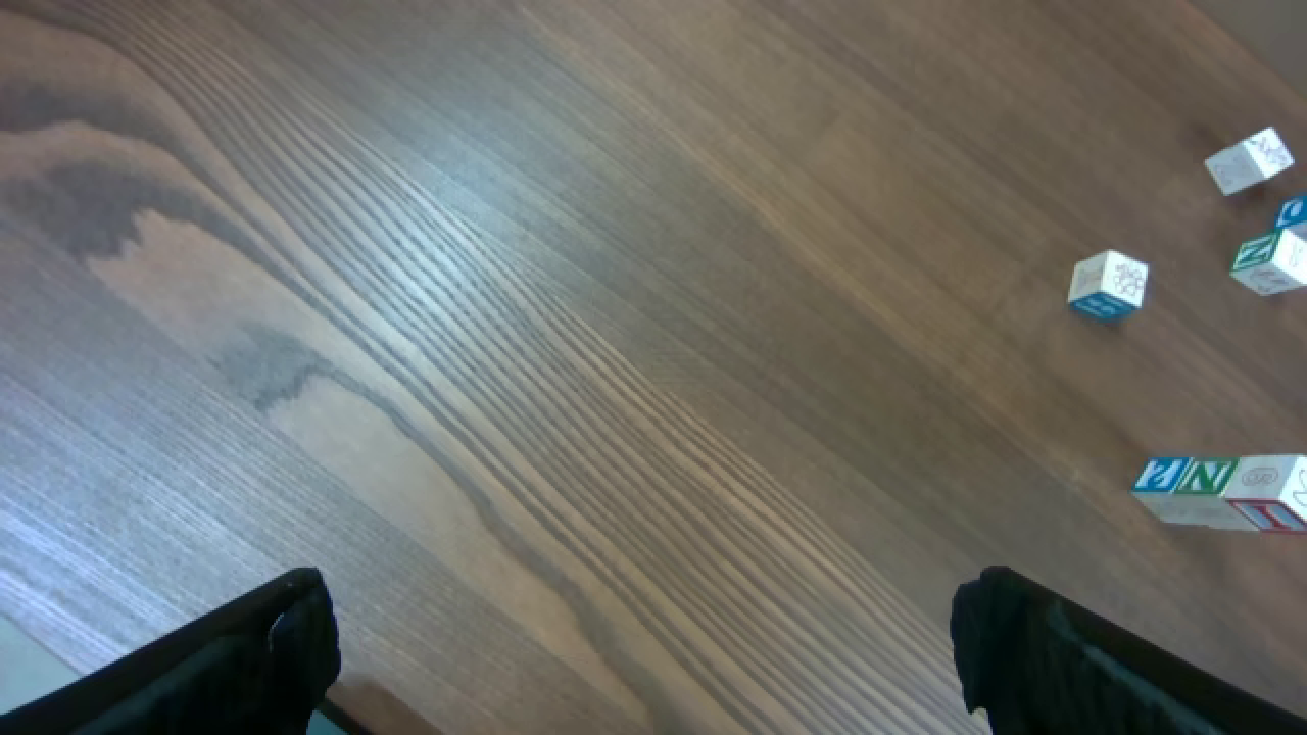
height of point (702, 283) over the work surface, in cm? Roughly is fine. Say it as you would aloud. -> zero centimetres
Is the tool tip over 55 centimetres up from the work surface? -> no
